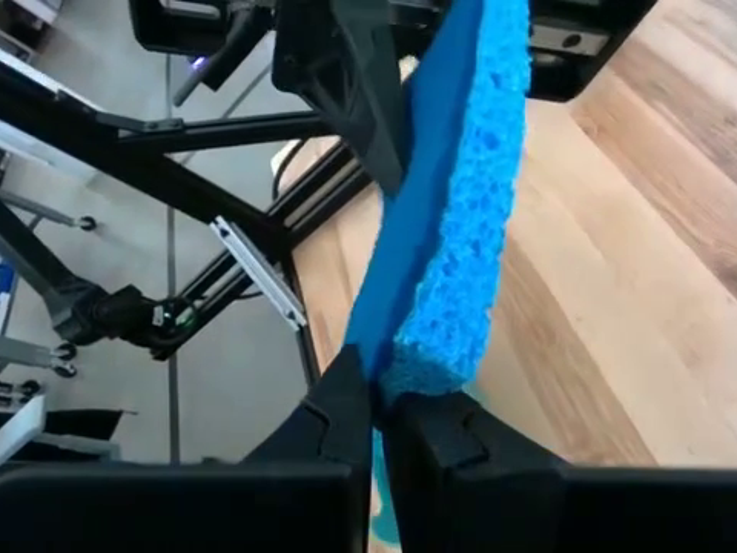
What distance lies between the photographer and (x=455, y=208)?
3.62 inches

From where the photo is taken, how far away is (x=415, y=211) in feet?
0.335

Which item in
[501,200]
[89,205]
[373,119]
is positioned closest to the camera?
[501,200]

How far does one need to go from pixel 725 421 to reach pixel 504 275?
0.571 ft

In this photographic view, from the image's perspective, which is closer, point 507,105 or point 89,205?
point 507,105

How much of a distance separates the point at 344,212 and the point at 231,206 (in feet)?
0.426

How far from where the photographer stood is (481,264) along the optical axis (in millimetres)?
91

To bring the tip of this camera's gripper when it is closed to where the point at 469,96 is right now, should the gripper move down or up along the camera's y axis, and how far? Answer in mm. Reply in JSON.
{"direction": "up", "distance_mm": 56}

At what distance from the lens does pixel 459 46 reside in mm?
116

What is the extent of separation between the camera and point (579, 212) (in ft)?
1.310

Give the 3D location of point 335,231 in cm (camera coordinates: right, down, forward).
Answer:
(-4.0, -5.3, 58.0)

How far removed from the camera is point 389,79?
0.142m

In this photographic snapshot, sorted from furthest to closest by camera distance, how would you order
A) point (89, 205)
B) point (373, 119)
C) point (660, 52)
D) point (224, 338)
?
point (89, 205)
point (224, 338)
point (660, 52)
point (373, 119)

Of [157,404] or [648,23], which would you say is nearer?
[648,23]

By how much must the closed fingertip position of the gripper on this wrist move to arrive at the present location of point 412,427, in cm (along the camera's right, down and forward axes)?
(0.5, 0.3, -3.6)

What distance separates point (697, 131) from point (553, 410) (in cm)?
22.0

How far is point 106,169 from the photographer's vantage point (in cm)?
45.9

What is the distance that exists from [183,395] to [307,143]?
1.812 m

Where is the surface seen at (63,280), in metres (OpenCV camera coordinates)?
(-0.373, 0.005, 0.580)

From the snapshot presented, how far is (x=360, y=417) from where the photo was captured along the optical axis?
71 millimetres

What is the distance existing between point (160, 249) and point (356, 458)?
3072 millimetres

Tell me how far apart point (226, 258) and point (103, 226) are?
3469 mm

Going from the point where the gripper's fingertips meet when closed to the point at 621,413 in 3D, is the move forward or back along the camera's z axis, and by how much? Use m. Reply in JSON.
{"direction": "forward", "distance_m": 0.223}

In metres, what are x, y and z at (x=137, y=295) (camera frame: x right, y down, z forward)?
(-0.313, 0.026, 0.651)

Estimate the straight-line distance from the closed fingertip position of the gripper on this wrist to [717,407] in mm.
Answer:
284

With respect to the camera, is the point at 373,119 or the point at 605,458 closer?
the point at 373,119

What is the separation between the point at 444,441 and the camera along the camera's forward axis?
0.065m
